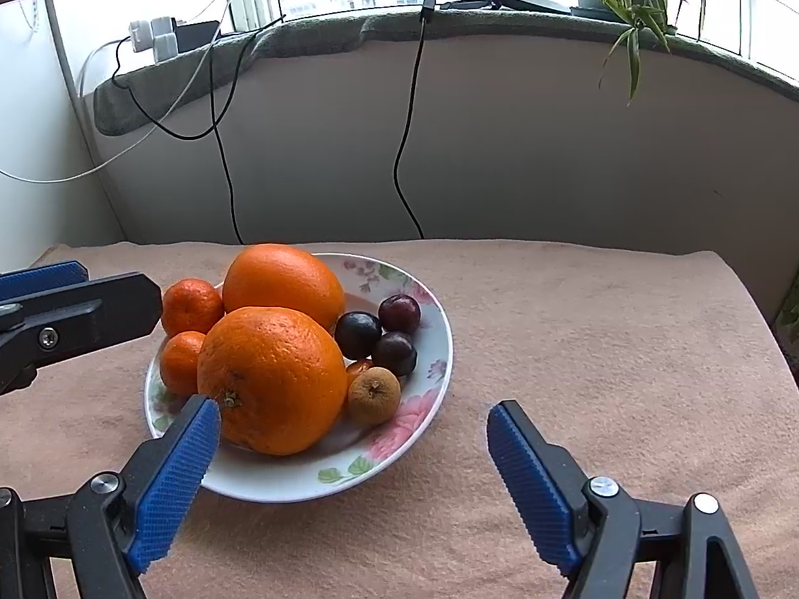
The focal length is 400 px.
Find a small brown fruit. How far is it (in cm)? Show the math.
Location: (375, 392)
Endpoints: (373, 367), (373, 425)
Size in pixels = 425 − 367 = 58 px
Physical size ≈ 2.8 cm
Distance from the camera = focal length × physical size ÷ size in pixels = 400 × 2.8 ÷ 58 = 19.3 cm
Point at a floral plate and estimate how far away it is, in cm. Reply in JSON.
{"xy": [349, 453], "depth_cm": 17.7}
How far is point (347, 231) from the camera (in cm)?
50.3
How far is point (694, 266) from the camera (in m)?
0.257
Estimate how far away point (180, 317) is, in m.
0.224
